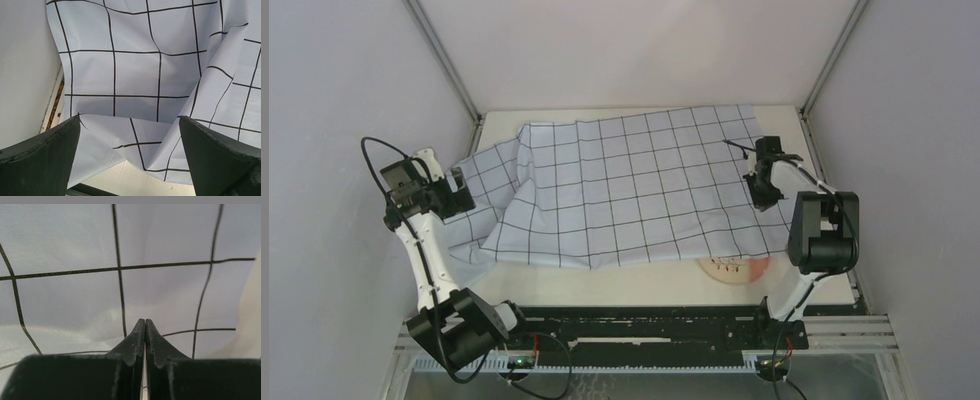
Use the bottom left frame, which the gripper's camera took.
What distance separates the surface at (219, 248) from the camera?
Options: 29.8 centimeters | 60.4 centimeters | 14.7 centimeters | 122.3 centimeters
14.7 centimeters
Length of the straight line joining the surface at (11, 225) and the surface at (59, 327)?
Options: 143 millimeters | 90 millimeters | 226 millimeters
90 millimeters
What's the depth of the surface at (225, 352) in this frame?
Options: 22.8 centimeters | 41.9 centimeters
22.8 centimeters
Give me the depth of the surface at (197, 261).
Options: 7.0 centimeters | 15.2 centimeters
15.2 centimeters
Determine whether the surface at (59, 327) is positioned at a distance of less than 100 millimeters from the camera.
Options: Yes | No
No
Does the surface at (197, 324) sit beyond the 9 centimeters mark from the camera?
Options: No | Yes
Yes
